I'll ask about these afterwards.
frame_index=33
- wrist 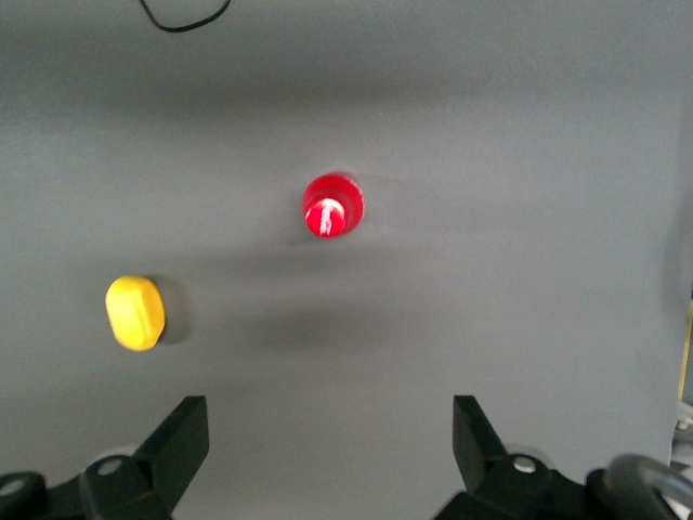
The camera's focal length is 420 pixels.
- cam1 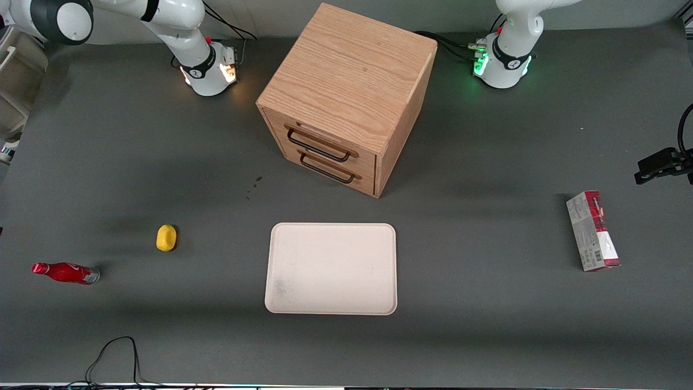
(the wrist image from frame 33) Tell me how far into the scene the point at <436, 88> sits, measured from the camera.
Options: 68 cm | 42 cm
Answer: 42 cm
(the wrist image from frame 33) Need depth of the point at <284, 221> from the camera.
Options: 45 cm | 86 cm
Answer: 45 cm
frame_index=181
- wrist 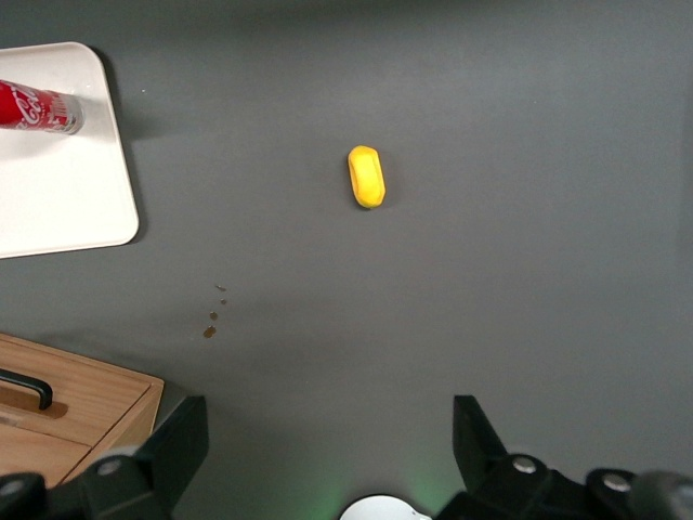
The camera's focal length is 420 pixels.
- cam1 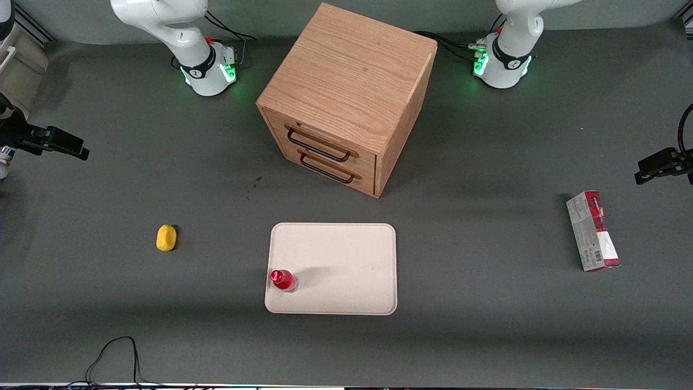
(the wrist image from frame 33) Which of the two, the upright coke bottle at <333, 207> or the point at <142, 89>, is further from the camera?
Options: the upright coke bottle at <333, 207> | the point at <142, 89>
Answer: the point at <142, 89>
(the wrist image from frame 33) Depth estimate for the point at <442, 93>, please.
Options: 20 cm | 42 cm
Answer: 42 cm
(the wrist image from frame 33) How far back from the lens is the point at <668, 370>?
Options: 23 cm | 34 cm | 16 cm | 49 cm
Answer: 49 cm
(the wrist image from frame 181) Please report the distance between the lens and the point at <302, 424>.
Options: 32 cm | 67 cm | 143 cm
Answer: 67 cm
